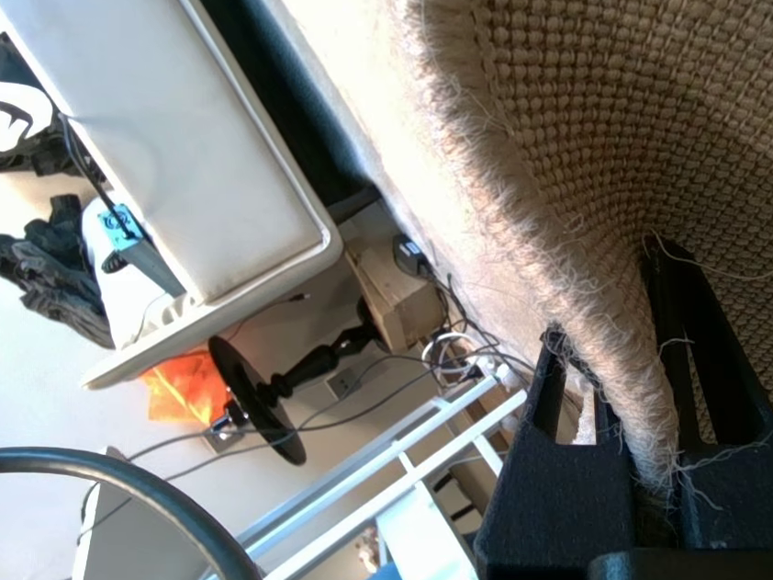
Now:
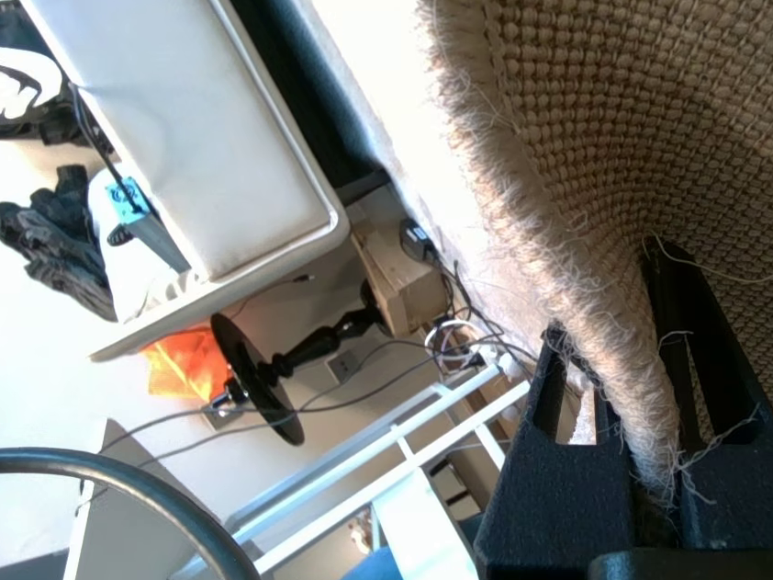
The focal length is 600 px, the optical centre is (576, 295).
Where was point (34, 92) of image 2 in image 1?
[25, 124]
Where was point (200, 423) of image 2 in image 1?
[201, 446]
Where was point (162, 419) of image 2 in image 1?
[162, 444]
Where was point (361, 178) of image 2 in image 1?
[352, 196]
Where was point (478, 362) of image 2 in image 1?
[476, 374]
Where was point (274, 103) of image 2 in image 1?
[263, 125]
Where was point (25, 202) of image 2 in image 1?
[19, 234]
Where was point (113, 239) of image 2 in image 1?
[107, 266]
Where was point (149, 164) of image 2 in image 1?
[140, 191]
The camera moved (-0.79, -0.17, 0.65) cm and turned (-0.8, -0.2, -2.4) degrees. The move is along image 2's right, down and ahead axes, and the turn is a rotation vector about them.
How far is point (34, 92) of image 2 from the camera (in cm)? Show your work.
Match in image 1: (25, 124)
Lens distortion: small
Without the rotation = (25, 124) rotated by (0.8, 0.2, 2.4) degrees = (34, 93)
Disparity in y = 93 - 92 = 1 px, too small to triangulate
Depth ≈ 137.3 cm
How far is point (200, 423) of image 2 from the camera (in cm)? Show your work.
Match in image 1: (201, 446)
Lens distortion: small
Without the rotation = (201, 446) rotated by (0.8, 0.2, 2.4) degrees = (199, 421)
Disparity in y = 421 - 423 = -2 px, too small to triangulate
Depth ≈ 174.6 cm
